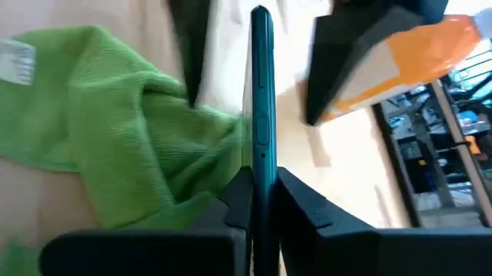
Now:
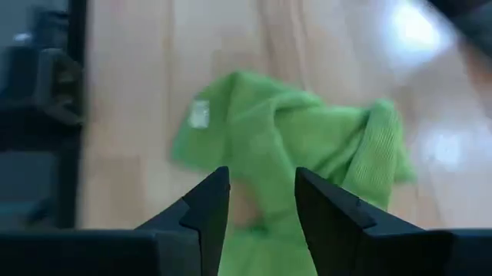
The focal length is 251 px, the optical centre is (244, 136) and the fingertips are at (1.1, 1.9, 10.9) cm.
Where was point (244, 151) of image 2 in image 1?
[90, 132]
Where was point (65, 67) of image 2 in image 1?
out of view
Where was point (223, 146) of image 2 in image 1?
[50, 119]
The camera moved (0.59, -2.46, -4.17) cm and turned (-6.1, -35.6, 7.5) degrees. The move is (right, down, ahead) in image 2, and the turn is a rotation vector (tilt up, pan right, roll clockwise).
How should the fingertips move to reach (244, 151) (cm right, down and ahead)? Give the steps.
In image 1: (90, 132)
Lens distortion: small
With the camera's turn undone = (90, 132) rotated by (6.1, 35.6, -7.5) degrees = (260, 115)
Parallax in y = 115 - 151 = -36 px
Pixels from centre = 115 - 136 = -21 px
Depth = (focal length * move down - pixels from centre * move ahead) / parallax = (251 * (-2.46) - (-21) * (-4.17)) / (-36) = (-617.46 - 87.57) / (-36) = -705.03 / (-36) = 19.6 cm
Right of the camera = (x - centre x) * depth / focal length = (244 - 244) * 19.6 / 251 = 0.0 cm
Down from the camera = (y - centre y) * depth / focal length = (151 - 136) * 19.6 / 251 = 1.2 cm
From the fingertips = (right, down, depth) - fingertips = (0.0, 1.2, 19.6) - (1.1, 1.9, 10.9) = (-1.1, -0.7, 8.7) cm
Would the fingertips close on that exact spot? no
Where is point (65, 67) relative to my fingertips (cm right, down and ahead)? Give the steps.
In image 1: out of view, so can't triangulate
Depth by eye: about 17.8 cm
Right of the camera: about -12.9 cm
Down from the camera: about -5.0 cm
From the fingertips = (right, down, depth) - fingertips = (-12.9, -5.0, 17.8) - (1.1, 1.9, 10.9) = (-14.0, -6.9, 6.9) cm
Would the fingertips close on that exact spot? no
